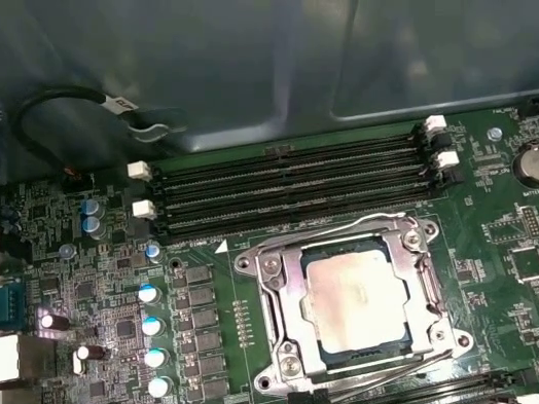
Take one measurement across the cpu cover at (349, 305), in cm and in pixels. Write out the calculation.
Physical size ≈ 7.6 cm
Opposite edges: (331, 229), (369, 387)
Size in pixels = √((369 - 331)² + (387 - 229)²) = 163 px
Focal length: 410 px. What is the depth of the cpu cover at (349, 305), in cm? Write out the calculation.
Depth = focal length × physical size / size in pixels = 410 × 7.6 / 163 = 19.1 cm
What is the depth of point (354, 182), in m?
0.206
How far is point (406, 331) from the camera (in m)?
0.185
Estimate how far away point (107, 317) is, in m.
0.187
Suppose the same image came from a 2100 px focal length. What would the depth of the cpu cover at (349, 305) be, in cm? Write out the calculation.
Depth = focal length × physical size / size in pixels = 2100 × 7.6 / 163 = 97.9 cm
